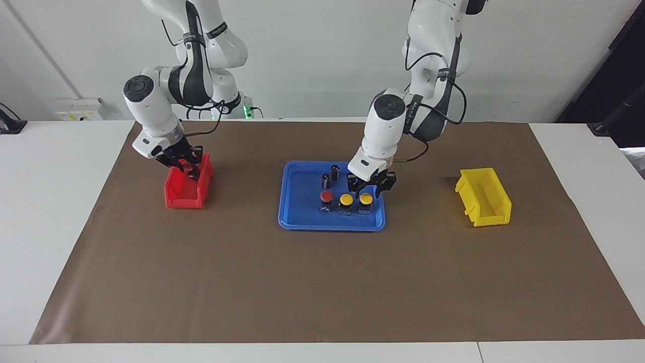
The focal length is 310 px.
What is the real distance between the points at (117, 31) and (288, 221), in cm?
138.6
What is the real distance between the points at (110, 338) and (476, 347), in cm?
92.3
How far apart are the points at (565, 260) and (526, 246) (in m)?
0.114
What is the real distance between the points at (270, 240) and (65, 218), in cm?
65.2
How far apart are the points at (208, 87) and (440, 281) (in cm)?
82.4
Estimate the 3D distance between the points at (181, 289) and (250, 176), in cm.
41.4
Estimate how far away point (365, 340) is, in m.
0.786
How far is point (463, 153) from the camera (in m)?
1.156
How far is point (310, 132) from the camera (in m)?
1.210
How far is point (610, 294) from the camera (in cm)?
87.4
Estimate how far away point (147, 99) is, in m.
0.706
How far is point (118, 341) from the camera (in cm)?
77.6
